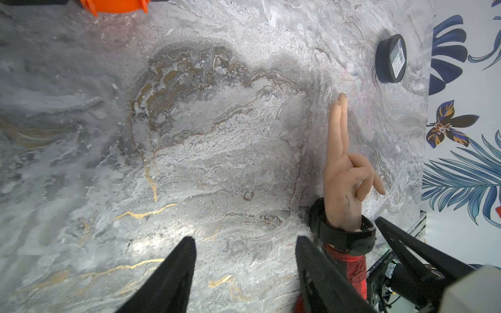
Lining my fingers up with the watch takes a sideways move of 14.0 cm right.
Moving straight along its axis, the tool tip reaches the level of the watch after 8.8 cm.
